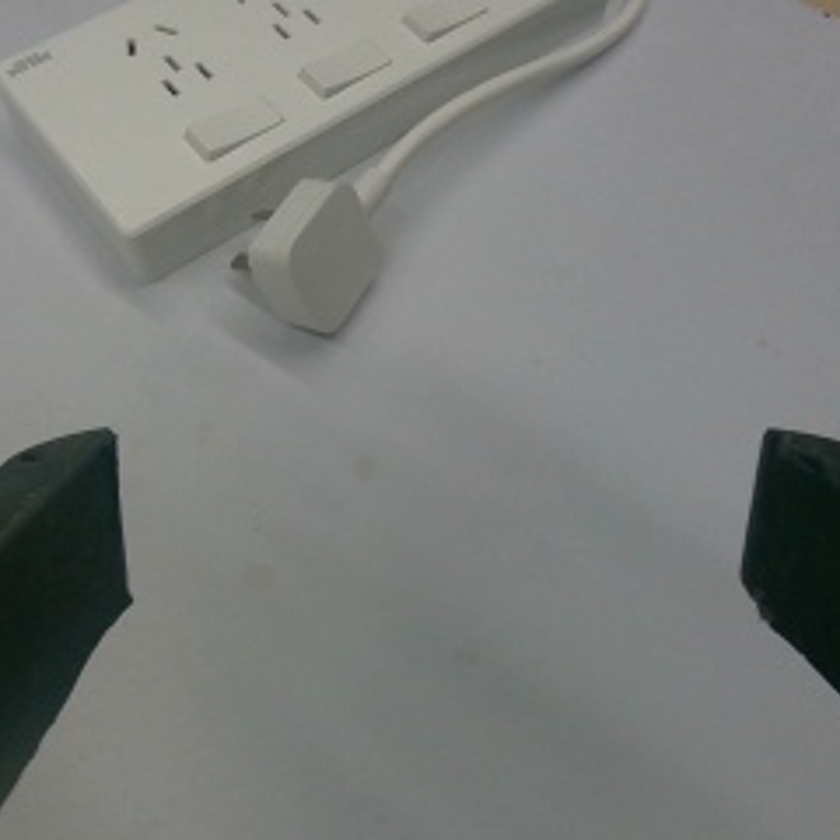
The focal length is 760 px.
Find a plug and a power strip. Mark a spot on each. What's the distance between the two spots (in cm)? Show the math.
Plug: at (309, 260), depth ≈ 21.3 cm
Power strip: at (190, 103), depth ≈ 24.1 cm
Gap in the image plane ≈ 6.9 cm
Depth gap = 24.1 - 21.3 = 2.8 cm
Straight-line distance = sqrt(gap in the image plane^2 + depth gap^2) = sqrt(6.9^2 + 2.8^2) = 7.4 cm
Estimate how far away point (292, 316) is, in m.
0.225
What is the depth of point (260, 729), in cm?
18.8
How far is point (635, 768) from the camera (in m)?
0.189
